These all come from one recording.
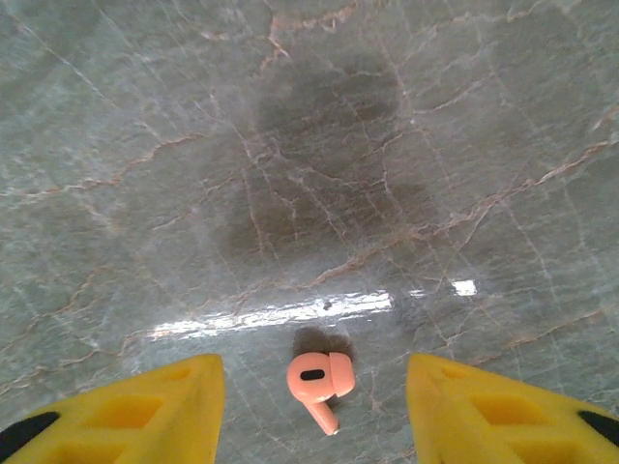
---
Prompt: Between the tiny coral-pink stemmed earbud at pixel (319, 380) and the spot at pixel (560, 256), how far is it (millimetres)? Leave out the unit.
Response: 82

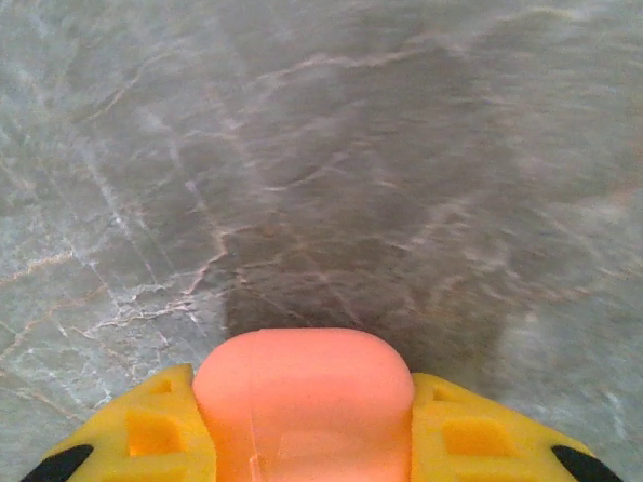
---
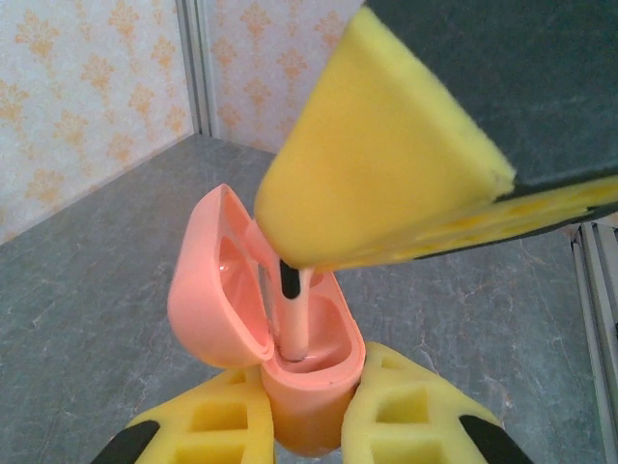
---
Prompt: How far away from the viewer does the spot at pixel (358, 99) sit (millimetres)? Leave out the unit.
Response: 55

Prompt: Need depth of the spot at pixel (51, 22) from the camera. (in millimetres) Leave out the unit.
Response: 494

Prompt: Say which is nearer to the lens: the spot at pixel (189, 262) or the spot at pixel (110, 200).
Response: spot at pixel (189, 262)

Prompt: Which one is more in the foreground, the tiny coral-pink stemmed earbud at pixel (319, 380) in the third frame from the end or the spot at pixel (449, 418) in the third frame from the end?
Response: spot at pixel (449, 418) in the third frame from the end

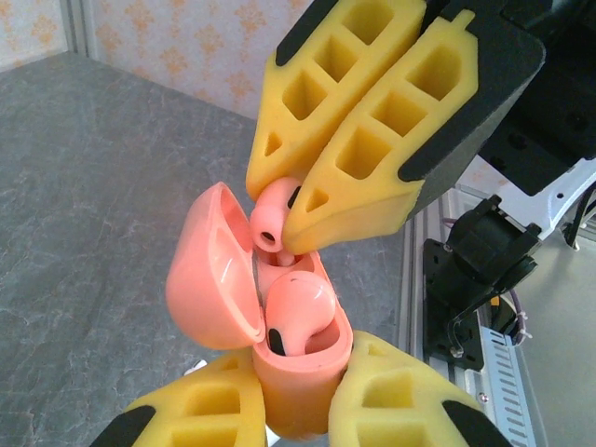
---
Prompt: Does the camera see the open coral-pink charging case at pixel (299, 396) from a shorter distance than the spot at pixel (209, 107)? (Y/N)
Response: Y

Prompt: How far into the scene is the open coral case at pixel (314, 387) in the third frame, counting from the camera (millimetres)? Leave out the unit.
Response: 68

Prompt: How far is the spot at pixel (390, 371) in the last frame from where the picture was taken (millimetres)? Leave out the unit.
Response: 71

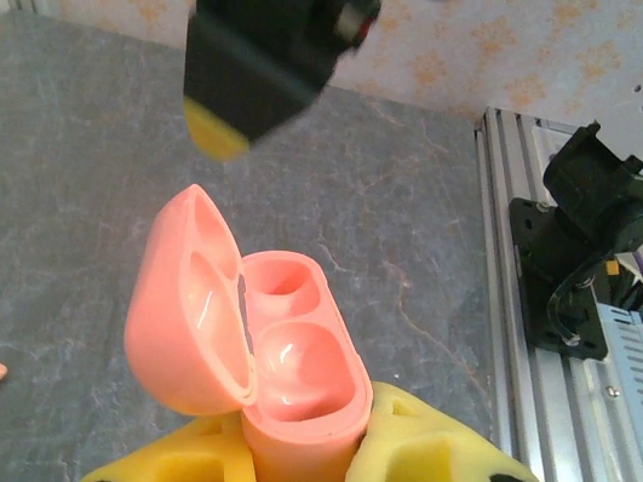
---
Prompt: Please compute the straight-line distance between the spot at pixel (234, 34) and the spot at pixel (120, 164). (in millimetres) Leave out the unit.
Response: 348

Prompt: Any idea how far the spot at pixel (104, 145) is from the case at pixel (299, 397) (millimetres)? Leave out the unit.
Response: 503

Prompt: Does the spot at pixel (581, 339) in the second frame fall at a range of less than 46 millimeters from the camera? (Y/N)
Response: N

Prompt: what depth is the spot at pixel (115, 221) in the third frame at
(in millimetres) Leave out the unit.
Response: 547

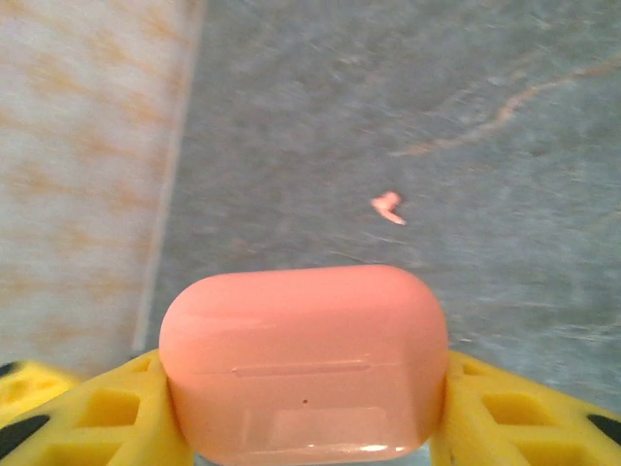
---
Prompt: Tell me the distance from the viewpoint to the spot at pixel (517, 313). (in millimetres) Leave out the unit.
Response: 274

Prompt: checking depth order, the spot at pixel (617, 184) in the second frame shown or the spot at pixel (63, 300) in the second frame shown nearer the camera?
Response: spot at pixel (617, 184) in the second frame shown

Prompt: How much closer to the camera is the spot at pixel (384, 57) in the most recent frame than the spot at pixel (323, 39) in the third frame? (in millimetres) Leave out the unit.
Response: 257

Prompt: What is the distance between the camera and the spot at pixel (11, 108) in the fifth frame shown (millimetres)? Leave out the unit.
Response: 523

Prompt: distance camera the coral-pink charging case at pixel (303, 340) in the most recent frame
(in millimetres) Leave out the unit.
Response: 71

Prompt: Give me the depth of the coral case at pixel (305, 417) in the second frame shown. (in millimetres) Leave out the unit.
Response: 74

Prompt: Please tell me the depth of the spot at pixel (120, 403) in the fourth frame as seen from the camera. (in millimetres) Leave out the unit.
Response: 298

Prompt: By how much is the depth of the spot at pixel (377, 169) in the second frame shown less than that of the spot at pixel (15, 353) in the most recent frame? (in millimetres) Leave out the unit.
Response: 444

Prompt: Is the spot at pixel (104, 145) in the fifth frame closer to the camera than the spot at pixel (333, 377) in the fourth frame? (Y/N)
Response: N

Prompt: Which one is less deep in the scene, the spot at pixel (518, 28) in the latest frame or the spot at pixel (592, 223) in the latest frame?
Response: spot at pixel (592, 223) in the latest frame

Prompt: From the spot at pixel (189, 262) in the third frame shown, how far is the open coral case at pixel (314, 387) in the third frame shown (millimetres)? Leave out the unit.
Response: 32

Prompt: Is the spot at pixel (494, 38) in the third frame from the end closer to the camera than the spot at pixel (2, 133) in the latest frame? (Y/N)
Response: Y

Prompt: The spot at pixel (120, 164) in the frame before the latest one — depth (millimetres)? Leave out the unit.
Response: 491

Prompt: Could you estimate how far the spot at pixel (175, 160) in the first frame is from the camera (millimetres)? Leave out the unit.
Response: 111

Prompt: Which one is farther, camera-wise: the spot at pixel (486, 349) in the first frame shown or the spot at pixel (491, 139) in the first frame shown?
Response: spot at pixel (486, 349) in the first frame shown

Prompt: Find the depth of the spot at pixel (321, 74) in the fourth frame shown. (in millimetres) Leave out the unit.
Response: 94

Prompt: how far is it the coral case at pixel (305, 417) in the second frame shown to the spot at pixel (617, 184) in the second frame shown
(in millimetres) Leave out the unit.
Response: 67

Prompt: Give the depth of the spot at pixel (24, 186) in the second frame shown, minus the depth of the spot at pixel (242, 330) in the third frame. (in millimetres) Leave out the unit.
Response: 37

